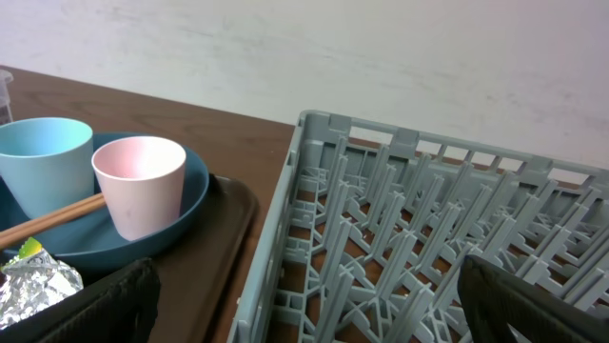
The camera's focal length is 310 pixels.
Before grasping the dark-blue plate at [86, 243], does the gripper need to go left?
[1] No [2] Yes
2

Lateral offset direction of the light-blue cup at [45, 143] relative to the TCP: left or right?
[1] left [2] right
1

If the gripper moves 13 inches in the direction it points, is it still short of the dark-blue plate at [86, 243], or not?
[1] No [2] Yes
1

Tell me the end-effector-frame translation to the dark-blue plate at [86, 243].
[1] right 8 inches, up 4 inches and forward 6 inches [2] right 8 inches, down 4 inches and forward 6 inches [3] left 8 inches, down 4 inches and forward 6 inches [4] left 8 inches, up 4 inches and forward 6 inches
3

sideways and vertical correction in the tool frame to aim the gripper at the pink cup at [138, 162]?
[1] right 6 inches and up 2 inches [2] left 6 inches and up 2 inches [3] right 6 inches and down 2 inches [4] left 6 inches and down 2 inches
4

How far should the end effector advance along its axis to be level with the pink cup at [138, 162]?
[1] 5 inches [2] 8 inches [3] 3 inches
2

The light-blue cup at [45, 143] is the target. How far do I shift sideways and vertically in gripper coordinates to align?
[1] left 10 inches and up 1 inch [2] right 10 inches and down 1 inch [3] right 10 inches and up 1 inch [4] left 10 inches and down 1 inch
4

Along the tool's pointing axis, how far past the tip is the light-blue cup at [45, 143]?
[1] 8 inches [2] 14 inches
1

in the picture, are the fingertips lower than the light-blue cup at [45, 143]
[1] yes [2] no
1

